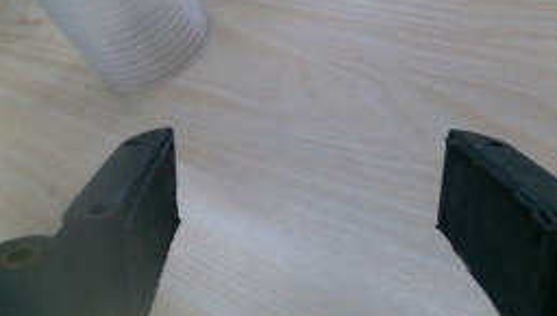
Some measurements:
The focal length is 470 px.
The point at (x=471, y=79) appears at a camera distance of 19.5 centimetres.
In this image, the depth of the point at (x=281, y=9) is roughly 24.9 centimetres.
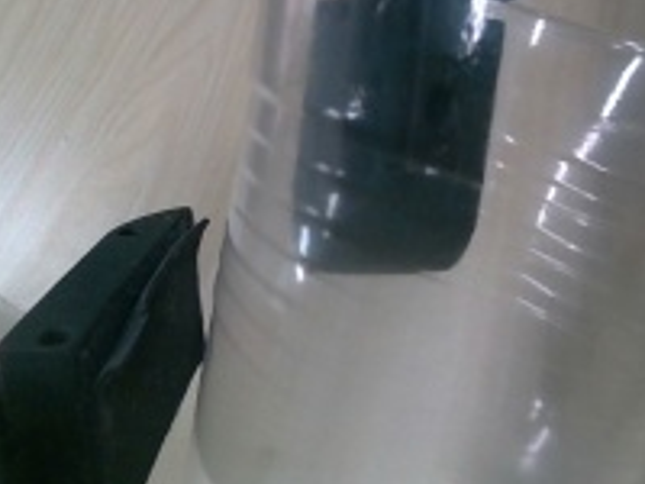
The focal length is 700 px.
The point at (x=40, y=211) appears at a camera distance of 26.1 centimetres.
In this image, the depth of the point at (x=53, y=159) is roughly 27.4 centimetres.
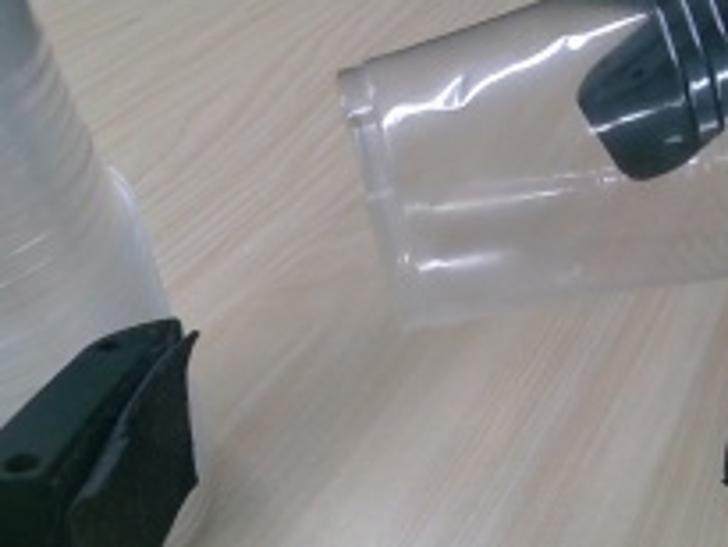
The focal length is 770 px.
The point at (x=612, y=72) appears at a camera distance of 13.4 centimetres.
In this image, the depth of the point at (x=232, y=122) is roughly 38.6 centimetres.
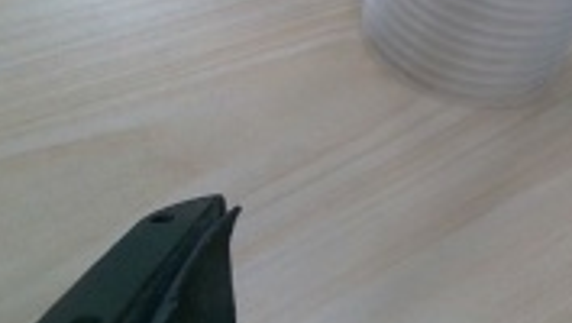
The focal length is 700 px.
The point at (x=563, y=305) appears at a camera distance of 17.7 centimetres.
In this image, the depth of the point at (x=266, y=276) is roughly 17.4 centimetres.
